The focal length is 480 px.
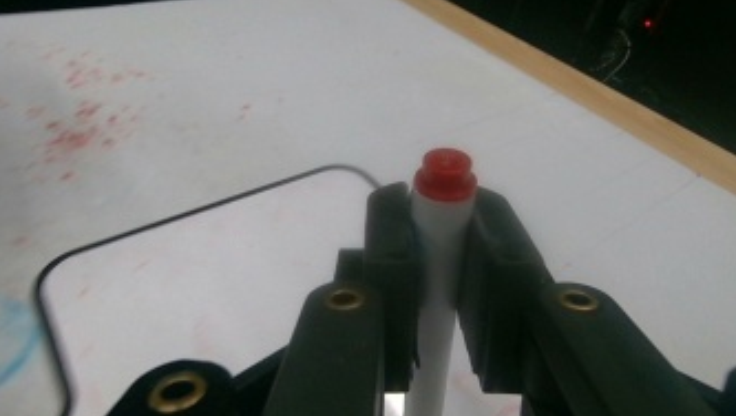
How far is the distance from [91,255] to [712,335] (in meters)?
0.279

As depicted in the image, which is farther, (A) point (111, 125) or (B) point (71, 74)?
(B) point (71, 74)

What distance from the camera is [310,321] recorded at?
71 millimetres

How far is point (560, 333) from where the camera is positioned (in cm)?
6.6

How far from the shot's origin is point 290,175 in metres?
0.266

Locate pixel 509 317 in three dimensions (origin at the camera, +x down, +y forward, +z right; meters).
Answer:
(0.018, 0.079, 0.024)

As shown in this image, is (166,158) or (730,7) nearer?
(166,158)

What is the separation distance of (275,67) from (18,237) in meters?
0.201

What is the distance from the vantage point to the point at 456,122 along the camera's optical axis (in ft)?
1.072

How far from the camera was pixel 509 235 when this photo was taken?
8.6cm

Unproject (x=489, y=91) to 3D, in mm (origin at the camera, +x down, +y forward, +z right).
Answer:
(-90, 367, 94)

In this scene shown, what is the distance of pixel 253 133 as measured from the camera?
29.2cm

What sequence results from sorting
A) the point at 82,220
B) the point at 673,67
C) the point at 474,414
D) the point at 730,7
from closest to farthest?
the point at 474,414, the point at 82,220, the point at 730,7, the point at 673,67

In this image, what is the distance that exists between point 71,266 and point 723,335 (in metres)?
0.289

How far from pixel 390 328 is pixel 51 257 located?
18.7 cm

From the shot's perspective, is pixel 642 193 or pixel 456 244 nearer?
pixel 456 244

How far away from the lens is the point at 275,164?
0.272m

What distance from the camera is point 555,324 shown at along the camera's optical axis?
2.67 inches

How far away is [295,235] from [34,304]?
0.105 meters

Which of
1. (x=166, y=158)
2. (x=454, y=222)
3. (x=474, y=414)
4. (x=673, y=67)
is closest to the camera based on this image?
(x=454, y=222)

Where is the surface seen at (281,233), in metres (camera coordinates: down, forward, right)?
(0.012, 0.229, -0.040)

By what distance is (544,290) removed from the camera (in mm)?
76

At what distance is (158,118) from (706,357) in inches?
12.32
